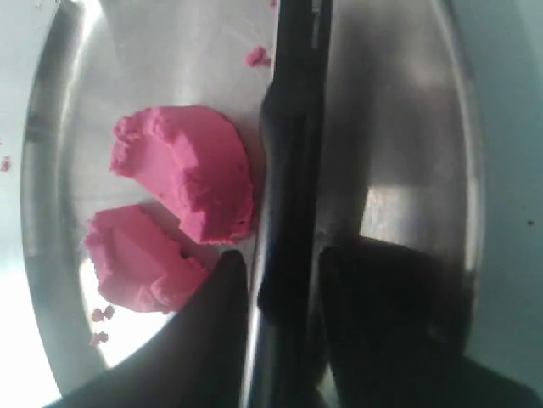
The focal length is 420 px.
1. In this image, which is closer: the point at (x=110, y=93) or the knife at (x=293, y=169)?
knife at (x=293, y=169)
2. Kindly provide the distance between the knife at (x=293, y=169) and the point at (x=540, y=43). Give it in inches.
2.8
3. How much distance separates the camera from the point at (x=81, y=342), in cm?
23.7
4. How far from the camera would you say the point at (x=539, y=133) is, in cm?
10.6
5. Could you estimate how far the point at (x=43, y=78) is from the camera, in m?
0.263
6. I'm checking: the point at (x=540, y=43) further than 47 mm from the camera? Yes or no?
Yes.
